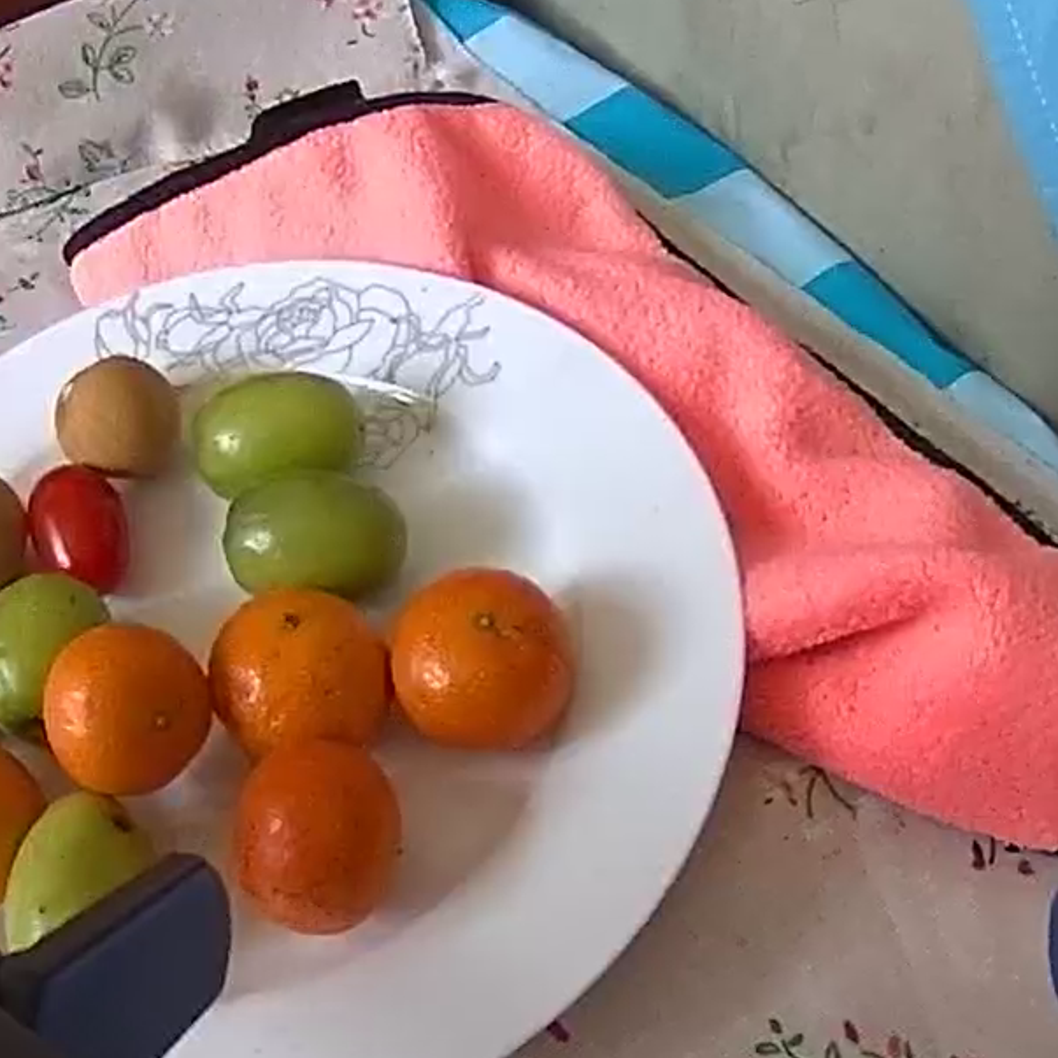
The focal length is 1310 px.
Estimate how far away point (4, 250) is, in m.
0.357
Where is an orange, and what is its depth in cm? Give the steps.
Position in the image: (483, 662)
Opposite edges: (390, 658), (572, 658)
Apparent size = 572 - 390 = 182 px
Real size ≈ 3.2 cm
Distance = focal length × real size / apparent size = 1310 × 3.2 / 182 = 23.0 cm
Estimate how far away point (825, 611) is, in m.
0.238
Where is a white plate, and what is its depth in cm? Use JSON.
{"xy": [543, 465], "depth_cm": 27.2}
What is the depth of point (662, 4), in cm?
40.7
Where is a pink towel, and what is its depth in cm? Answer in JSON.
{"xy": [951, 662], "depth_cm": 22.8}
